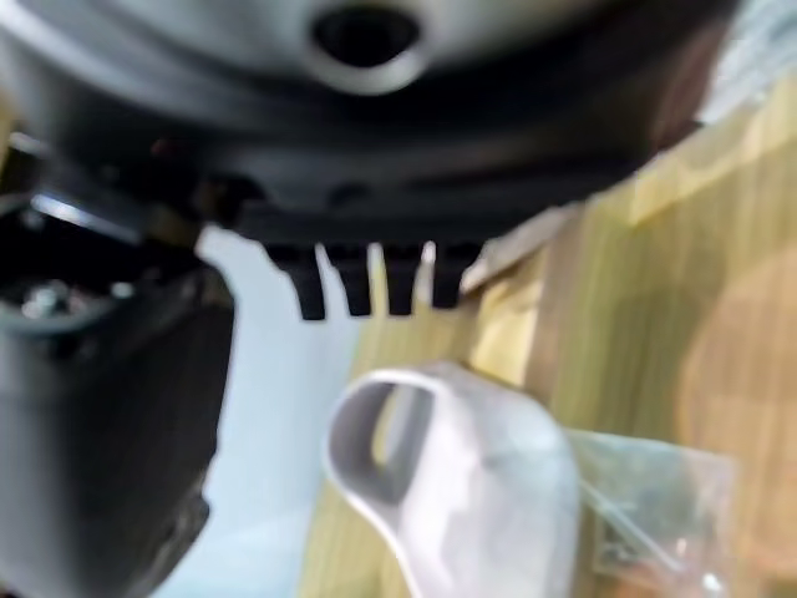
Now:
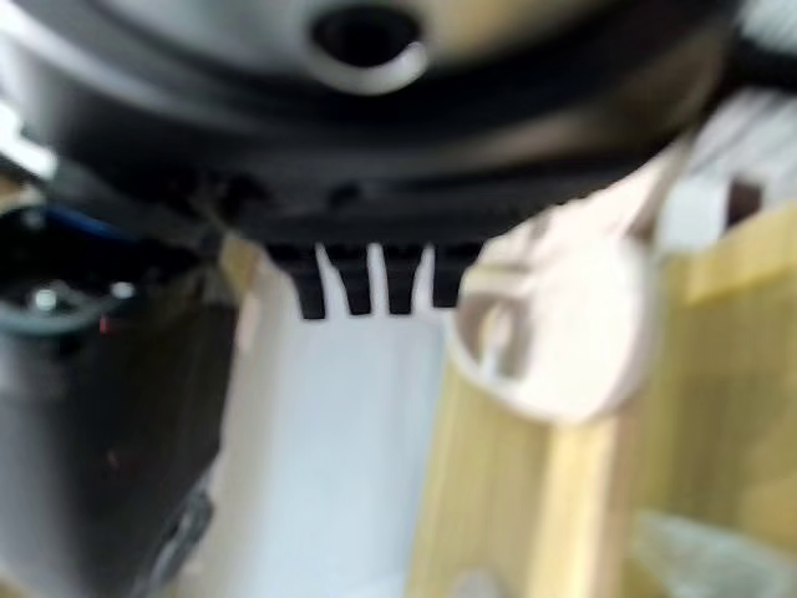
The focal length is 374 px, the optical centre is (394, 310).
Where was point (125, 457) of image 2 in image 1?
on the gripper
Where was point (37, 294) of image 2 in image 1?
on the gripper
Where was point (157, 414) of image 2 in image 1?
on the gripper
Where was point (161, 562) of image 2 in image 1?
on the gripper
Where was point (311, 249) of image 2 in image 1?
on the gripper
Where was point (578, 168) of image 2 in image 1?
on the gripper
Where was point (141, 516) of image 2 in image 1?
on the gripper
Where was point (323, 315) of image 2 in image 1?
on the gripper
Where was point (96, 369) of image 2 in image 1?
on the gripper
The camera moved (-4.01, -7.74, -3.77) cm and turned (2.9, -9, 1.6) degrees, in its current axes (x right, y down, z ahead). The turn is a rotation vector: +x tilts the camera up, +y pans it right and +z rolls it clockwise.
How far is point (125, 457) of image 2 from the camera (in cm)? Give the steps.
In image 1: it moves with the camera, so can't triangulate
Depth ≈ 7.2 cm
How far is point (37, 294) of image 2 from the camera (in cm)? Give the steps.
In image 1: it moves with the camera, so can't triangulate
Depth ≈ 5.6 cm
